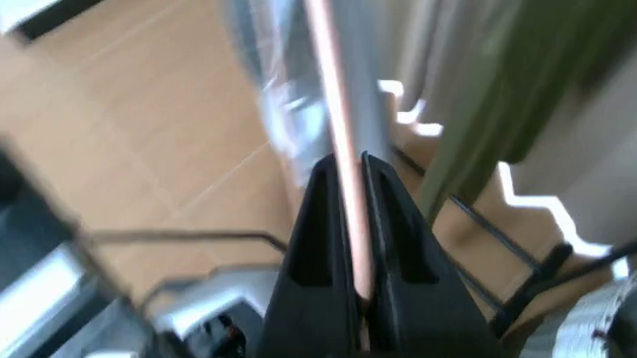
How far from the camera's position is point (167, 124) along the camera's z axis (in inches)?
52.56

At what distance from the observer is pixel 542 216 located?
1.05 meters

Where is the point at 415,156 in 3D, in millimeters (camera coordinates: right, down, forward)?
(295, -71, 1175)

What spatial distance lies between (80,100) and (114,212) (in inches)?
19.21

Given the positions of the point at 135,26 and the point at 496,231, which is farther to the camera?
the point at 135,26

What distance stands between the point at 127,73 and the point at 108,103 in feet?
0.43

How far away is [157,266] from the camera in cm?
115.9

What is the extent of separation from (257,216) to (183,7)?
0.92m

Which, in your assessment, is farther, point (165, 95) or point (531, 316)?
point (165, 95)

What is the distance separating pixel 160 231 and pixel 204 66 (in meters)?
0.61

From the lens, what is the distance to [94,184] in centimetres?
128.9

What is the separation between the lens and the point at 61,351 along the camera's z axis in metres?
0.40

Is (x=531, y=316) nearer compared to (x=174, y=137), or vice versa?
(x=531, y=316)

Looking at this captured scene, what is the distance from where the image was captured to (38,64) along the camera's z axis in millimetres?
1501

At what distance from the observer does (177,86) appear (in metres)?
1.38

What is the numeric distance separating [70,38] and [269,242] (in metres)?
1.19

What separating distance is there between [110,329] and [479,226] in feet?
3.08

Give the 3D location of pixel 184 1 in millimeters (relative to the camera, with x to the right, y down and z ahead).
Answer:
(-531, -700, 1509)

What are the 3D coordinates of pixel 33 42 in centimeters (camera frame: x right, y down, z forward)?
(-115.3, -55.0, 154.3)

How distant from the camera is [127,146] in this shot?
4.355 feet

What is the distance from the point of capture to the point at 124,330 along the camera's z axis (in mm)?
406
